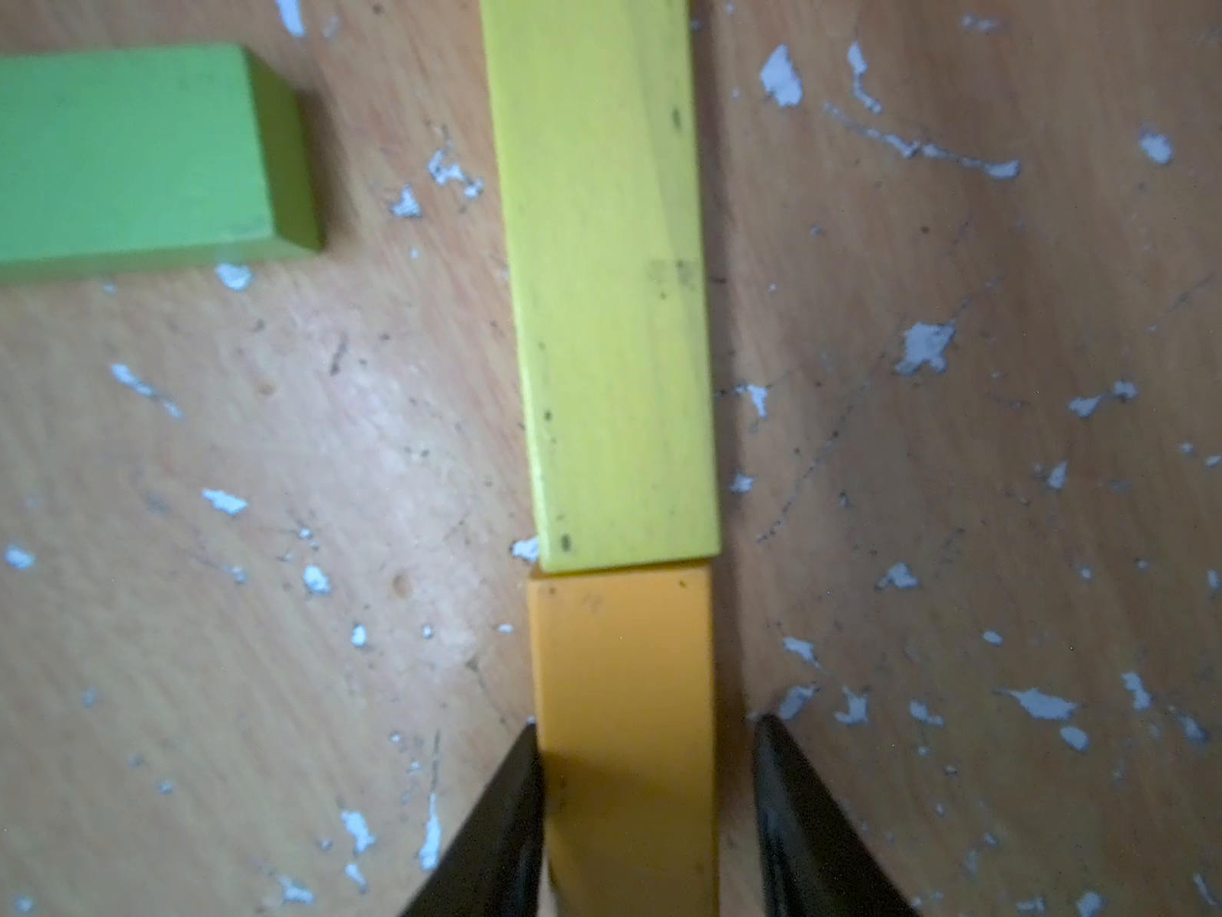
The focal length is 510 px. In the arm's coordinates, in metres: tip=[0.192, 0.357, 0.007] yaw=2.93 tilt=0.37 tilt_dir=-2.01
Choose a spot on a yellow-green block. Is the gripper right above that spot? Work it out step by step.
Yellow-green block: pixel (83, 163)
Spot straight below the gripper: (638, 748)
Gap right in the image ≈ -0.080 m
Gap up in the image ≈ 0.089 m
Image right, in the arm's axes = (cos(yaw), sin(yaw)) = (cos(2.93), sin(2.93)) = (-0.978, 0.210)
Image up, in the arm's axes = (-sin(yaw), cos(yaw)) = (-0.210, -0.978)
Move = gap right * image right + gap up * image up = -0.080 * (-0.978, 0.210) + 0.089 * (-0.210, -0.978) = (0.060, -0.104) m
Target = tip + move = (0.192, 0.357) + (0.060, -0.104) = (0.252, 0.253) m
Length of the move = sqrt(0.060^2 + (-0.104)^2) = 0.120 m
Lined up (within 0.02 m)? 0.120 >= 0.02, so no
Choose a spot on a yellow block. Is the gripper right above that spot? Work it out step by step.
Yellow block: pixel (587, 62)
Spot straight below the gripper: (638, 748)
Gap right in the image ≈ -0.010 m
Gap up in the image ≈ 0.104 m
Image right, in the arm's axes = (cos(yaw), sin(yaw)) = (cos(2.93), sin(2.93)) = (-0.978, 0.210)
Image up, in the arm's axes = (-sin(yaw), cos(yaw)) = (-0.210, -0.978)
Move = gap right * image right + gap up * image up = -0.010 * (-0.978, 0.210) + 0.104 * (-0.210, -0.978) = (-0.012, -0.104) m
Target = tip + move = (0.192, 0.357) + (-0.012, -0.104) = (0.180, 0.253) m
Length of the move = sqrt((-0.012)^2 + (-0.104)^2) = 0.105 m
Lined up (within 0.02 m)? 0.105 >= 0.02, so no
